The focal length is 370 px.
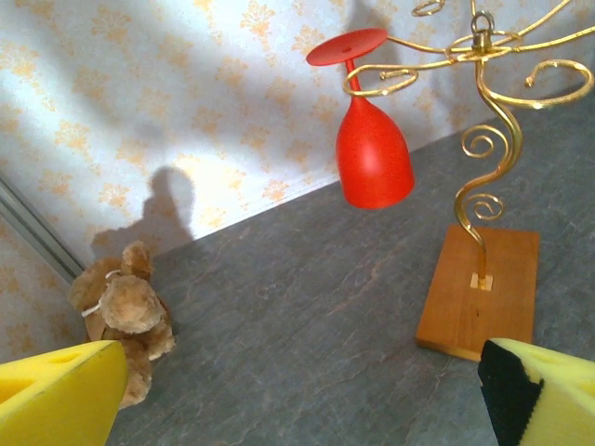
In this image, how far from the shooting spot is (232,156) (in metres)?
0.70

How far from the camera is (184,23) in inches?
22.27

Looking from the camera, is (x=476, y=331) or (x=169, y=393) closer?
(x=476, y=331)

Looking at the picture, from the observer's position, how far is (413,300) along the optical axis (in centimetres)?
51.0

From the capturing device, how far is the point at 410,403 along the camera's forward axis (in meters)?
0.41

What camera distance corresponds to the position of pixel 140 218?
2.363ft

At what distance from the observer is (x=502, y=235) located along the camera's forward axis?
1.723 ft

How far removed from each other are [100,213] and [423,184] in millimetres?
619

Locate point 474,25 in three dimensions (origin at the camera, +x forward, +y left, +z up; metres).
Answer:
(0.292, -0.146, 0.160)

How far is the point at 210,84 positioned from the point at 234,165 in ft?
0.52

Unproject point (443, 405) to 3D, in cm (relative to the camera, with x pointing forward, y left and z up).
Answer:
(39.7, -16.5, -19.9)

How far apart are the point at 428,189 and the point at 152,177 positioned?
51.7 centimetres

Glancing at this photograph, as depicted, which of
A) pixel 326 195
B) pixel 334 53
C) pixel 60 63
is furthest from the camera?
pixel 326 195

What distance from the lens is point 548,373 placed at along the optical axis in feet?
0.23

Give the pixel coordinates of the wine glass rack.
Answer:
[478,296]

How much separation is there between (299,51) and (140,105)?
11.31 inches

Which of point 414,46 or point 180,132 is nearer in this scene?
point 414,46

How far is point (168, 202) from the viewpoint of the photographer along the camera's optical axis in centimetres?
71.7
